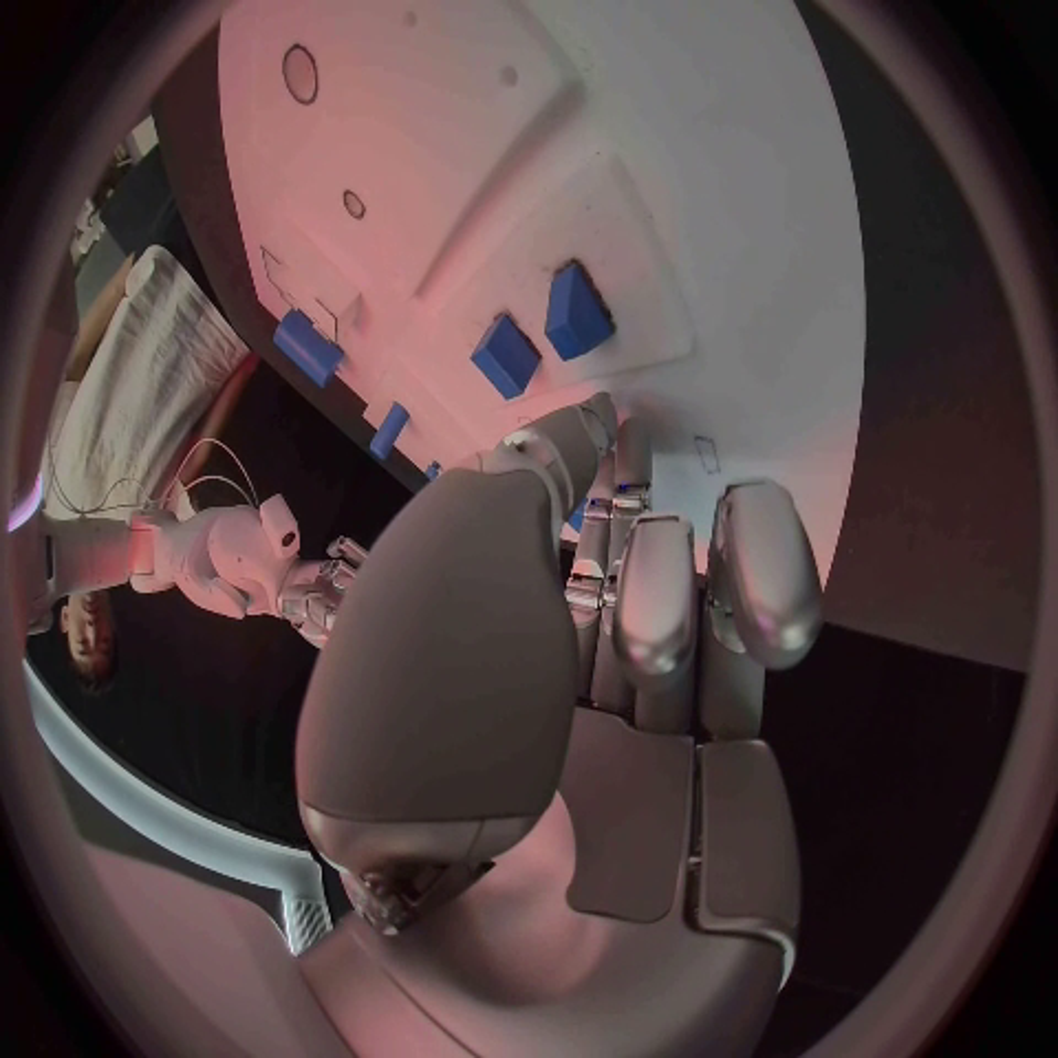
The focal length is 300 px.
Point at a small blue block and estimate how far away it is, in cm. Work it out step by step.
Position in the image: (578, 320)
Edge pixels: (553, 281), (593, 348)
Size in pixels = sqrt((593 - 553)**2 + (348 - 281)**2) = 78 px
True size ~ 2.1 cm
Depth = focal length * true size / size in pixels = 300 * 2.1 / 78 = 8.1 cm
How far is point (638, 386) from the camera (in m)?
0.109
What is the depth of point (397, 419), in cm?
21.9
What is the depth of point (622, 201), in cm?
5.6
